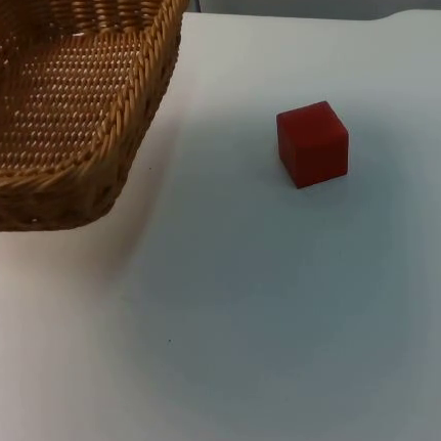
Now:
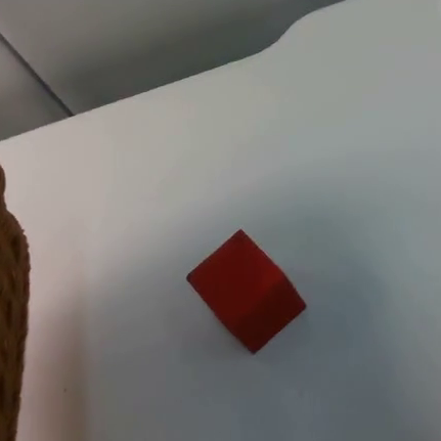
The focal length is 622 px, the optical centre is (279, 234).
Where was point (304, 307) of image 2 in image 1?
[345, 173]
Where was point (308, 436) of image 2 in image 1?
[321, 243]
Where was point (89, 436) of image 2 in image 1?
[159, 199]
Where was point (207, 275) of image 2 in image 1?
[291, 118]
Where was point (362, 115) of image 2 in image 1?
[430, 81]
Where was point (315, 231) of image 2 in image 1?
[370, 135]
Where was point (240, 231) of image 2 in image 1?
[325, 102]
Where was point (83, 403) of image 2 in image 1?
[160, 180]
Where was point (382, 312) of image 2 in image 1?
[400, 193]
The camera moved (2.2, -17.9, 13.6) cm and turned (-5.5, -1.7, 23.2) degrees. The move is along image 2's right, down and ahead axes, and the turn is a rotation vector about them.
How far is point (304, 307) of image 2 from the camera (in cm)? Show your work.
Match in image 1: (345, 173)
Lens distortion: small
With the camera's turn undone = (345, 173) rotated by (5.5, 1.7, -23.2) degrees = (322, 88)
Parallax in y = 88 − 307 = -219 px
Pixels from centre = 88 − 234 = -146 px
Depth = (focal length × move down − pixels from centre × move ahead) ÷ parallax = (622 × (-17.9) − (-146) × 13.6) ÷ (-219) = (-11133.8 − (-1985.6)) ÷ (-219) = -9148.2 ÷ (-219) = 41.8 cm
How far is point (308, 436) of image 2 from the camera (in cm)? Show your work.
Match in image 1: (321, 243)
Lens distortion: small
With the camera's turn undone = (321, 243) rotated by (5.5, 1.7, -23.2) degrees = (327, 164)
Parallax in y = 164 − 436 = -272 px
Pixels from centre = 164 − 234 = -70 px
Depth = (focal length × move down − pixels from centre × move ahead) ÷ parallax = (622 × (-17.9) − (-70) × 13.6) ÷ (-272) = (-11133.8 − (-952)) ÷ (-272) = -10181.8 ÷ (-272) = 37.4 cm
